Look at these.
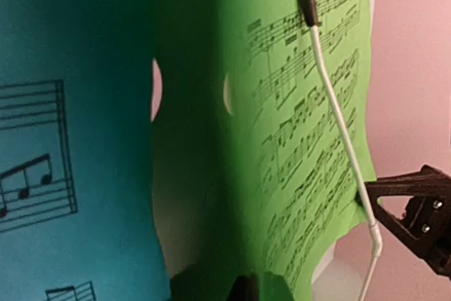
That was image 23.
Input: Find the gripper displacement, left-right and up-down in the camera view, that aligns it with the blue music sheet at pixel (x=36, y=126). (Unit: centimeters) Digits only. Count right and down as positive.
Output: [-3.5, -6.5]
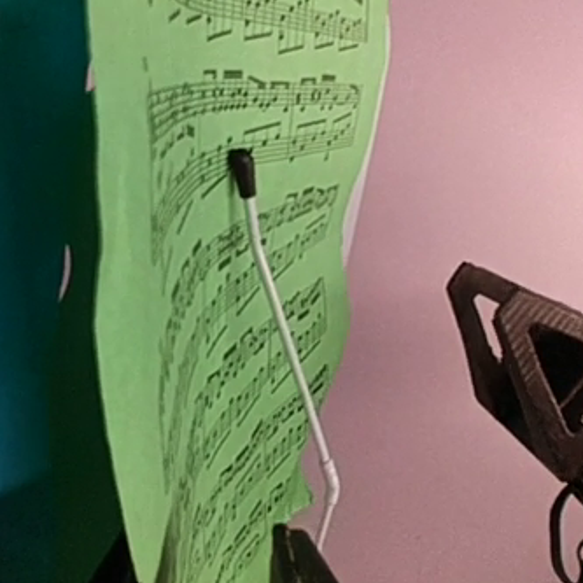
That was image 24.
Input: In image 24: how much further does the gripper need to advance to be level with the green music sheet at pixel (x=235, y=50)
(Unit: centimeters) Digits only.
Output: 8.3
